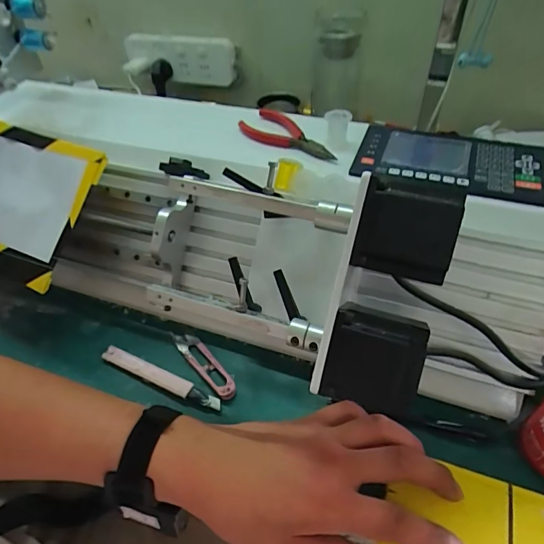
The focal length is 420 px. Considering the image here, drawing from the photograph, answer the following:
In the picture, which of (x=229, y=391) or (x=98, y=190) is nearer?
(x=229, y=391)

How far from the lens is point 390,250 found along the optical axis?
244mm

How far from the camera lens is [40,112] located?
1.842 feet

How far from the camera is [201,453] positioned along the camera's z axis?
0.30 meters

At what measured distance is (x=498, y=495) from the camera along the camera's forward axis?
1.039 ft

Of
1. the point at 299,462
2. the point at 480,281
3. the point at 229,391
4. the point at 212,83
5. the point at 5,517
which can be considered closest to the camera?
the point at 299,462

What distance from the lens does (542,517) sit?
30.8cm

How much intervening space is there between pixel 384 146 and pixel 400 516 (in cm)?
32.3

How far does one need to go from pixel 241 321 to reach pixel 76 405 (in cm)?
14.2

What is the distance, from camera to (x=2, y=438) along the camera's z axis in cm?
29.7

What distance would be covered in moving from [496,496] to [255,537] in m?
0.18

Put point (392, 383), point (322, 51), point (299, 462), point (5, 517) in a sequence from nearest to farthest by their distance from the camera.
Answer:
point (392, 383) → point (299, 462) → point (5, 517) → point (322, 51)

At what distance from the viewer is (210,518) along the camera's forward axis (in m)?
0.29

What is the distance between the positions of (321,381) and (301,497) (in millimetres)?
85

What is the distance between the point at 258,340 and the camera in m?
0.42

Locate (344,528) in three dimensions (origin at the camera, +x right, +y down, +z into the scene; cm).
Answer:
(4.8, 17.1, 28.1)

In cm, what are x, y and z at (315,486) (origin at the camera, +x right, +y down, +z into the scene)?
(3.0, 14.6, 28.7)

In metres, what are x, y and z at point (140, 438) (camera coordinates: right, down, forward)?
(-0.096, 0.121, 0.307)

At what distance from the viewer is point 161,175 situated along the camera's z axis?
16.69 inches

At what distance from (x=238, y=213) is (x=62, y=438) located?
234 millimetres

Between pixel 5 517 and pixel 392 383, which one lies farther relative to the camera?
pixel 5 517

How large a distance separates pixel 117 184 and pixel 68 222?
0.207ft

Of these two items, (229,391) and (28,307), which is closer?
(229,391)
